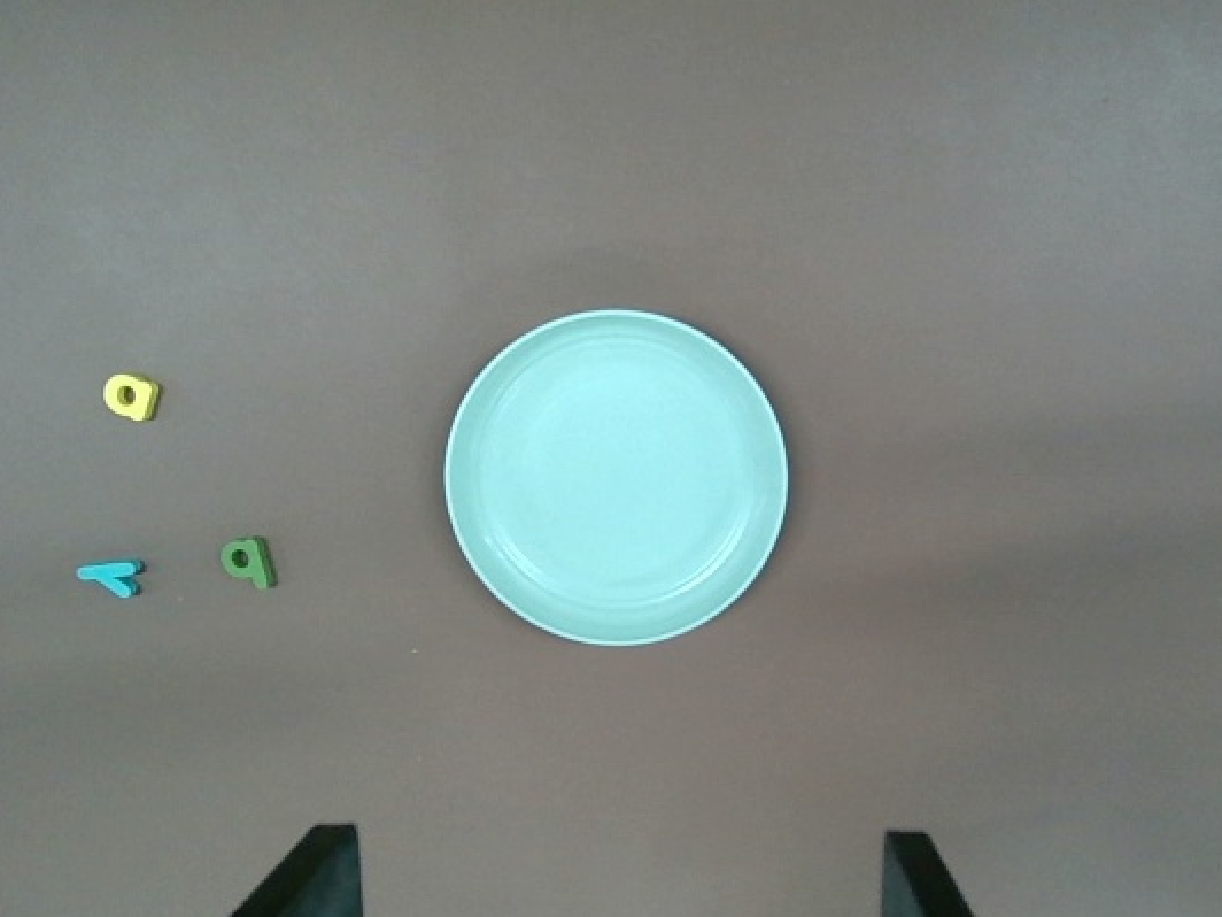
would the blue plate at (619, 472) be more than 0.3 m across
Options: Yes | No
No

